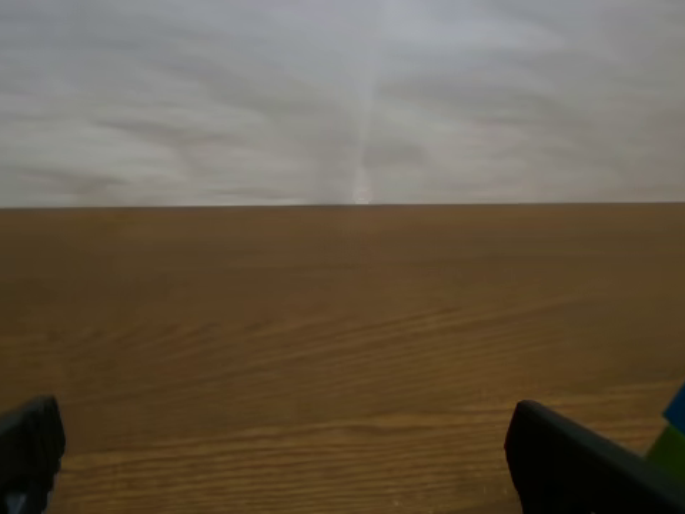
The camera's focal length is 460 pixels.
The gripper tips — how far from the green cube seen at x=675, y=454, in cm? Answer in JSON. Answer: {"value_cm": 24.4}
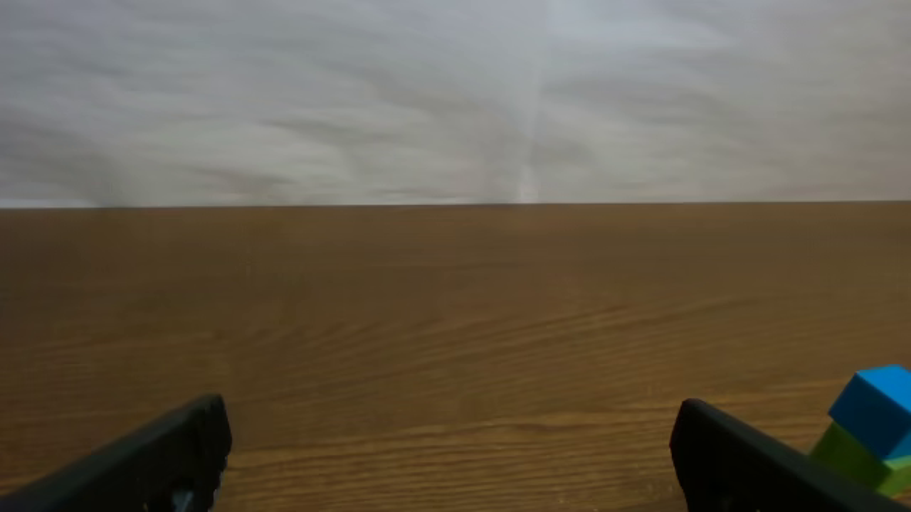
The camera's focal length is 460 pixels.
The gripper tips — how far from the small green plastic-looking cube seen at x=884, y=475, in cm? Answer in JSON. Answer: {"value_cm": 24.0}
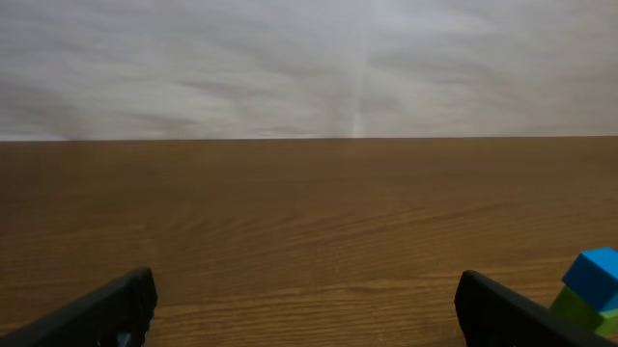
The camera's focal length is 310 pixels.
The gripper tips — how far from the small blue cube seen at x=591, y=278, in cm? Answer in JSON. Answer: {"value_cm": 23.1}
